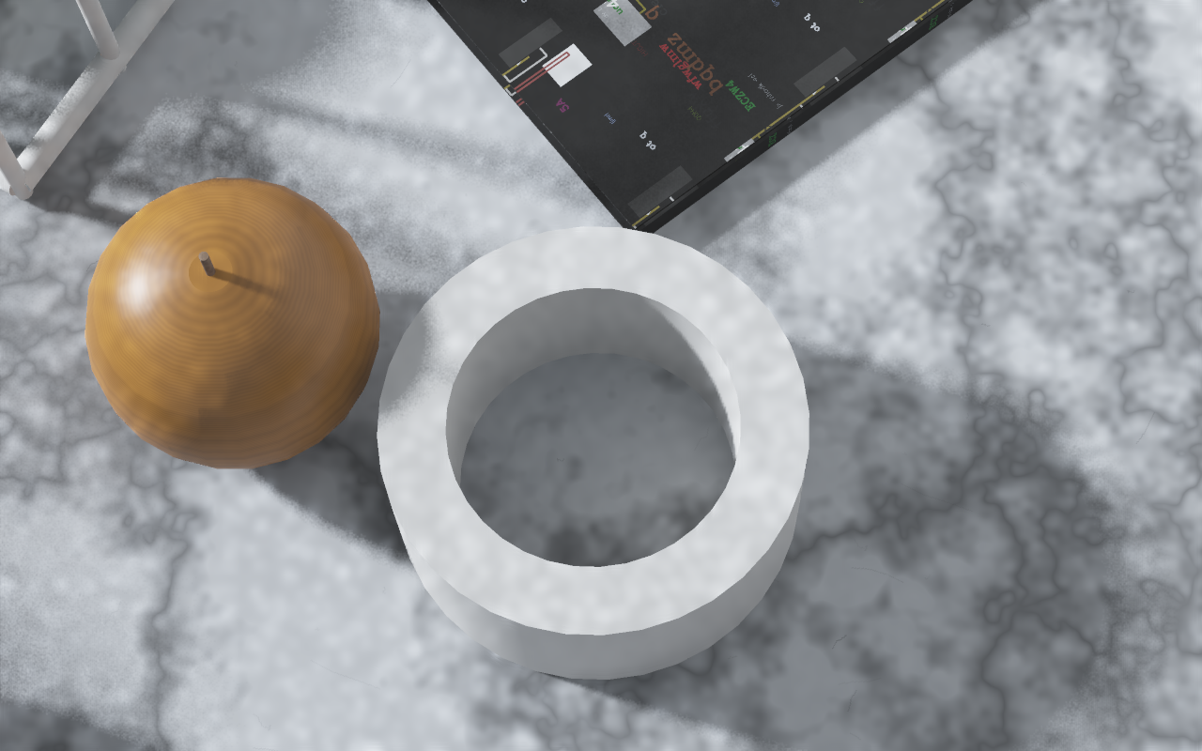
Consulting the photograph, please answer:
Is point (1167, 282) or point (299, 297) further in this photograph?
point (1167, 282)

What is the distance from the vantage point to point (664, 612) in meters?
0.622

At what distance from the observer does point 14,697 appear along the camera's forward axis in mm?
667

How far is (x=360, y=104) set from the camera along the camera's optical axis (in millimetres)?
726

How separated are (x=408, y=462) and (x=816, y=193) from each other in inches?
6.04

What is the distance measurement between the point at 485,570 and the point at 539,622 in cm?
1.9

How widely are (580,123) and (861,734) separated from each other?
0.626ft

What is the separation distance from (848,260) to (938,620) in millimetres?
107

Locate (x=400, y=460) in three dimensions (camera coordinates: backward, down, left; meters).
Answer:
(-0.637, 0.022, 0.051)

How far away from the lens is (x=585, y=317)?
67.2cm

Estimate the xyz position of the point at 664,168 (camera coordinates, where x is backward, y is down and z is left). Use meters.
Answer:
(-0.706, -0.059, -0.018)

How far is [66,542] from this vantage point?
0.682m

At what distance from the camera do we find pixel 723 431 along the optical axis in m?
0.689

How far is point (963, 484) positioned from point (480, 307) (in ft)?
0.468

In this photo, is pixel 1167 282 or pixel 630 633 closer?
pixel 630 633

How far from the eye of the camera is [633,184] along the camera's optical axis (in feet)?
2.312

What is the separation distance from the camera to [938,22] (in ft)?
2.391

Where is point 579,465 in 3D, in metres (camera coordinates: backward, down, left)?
(-0.686, 0.025, 0.006)

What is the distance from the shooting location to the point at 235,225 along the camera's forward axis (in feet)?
2.091

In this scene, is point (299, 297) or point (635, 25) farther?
point (635, 25)

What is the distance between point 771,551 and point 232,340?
5.78 inches
